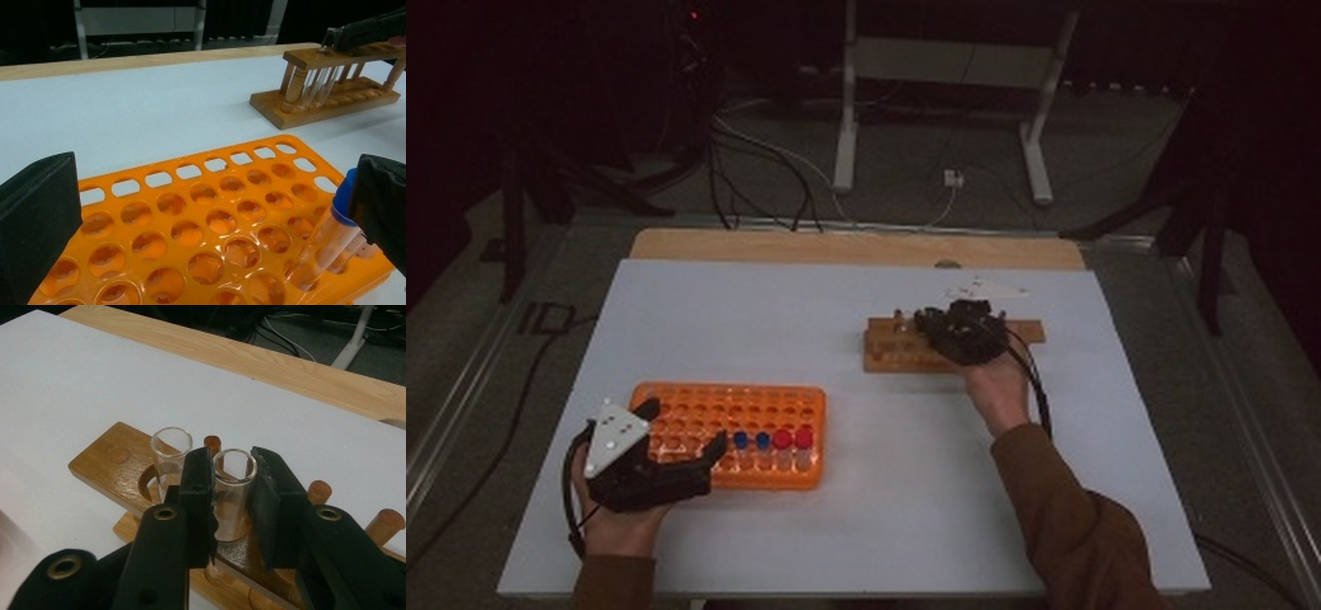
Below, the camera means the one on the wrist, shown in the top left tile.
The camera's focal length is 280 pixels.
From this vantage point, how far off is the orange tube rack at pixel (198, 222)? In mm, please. 161 mm
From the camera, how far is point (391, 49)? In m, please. 0.369 m
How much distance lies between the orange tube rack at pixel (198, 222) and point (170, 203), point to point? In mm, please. 26 mm
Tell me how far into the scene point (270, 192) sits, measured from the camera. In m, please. 0.191 m
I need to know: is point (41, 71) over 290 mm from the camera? yep
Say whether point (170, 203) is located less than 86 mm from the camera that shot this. nope
